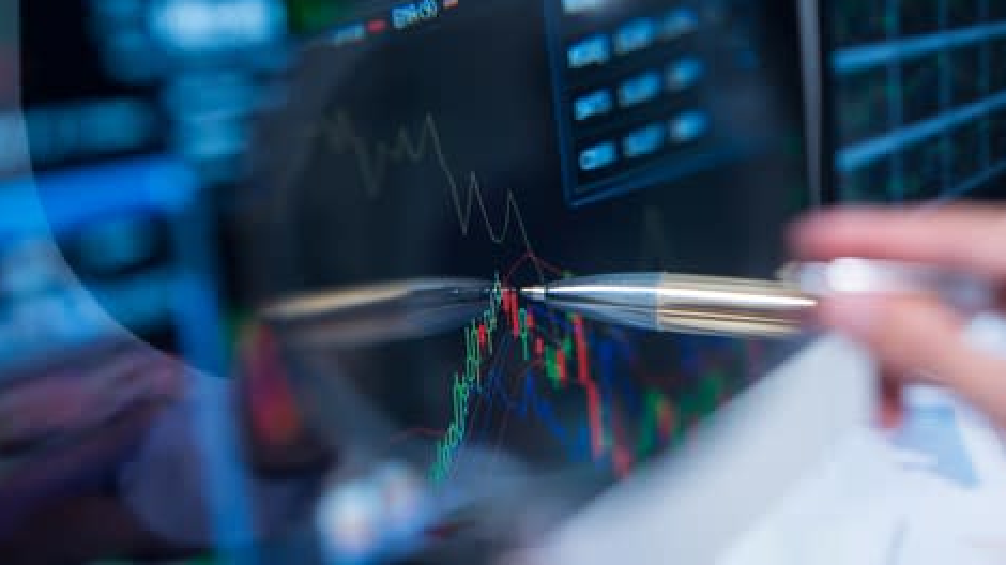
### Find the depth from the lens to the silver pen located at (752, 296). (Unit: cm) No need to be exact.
Approx. 43 cm

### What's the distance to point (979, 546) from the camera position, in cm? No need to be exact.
Approx. 51 cm

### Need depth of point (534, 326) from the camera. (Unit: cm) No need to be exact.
Approx. 42 cm

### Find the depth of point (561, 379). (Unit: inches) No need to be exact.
Approx. 17 in

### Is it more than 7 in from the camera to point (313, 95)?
Yes

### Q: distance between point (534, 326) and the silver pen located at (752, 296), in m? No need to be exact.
Approx. 0.06 m

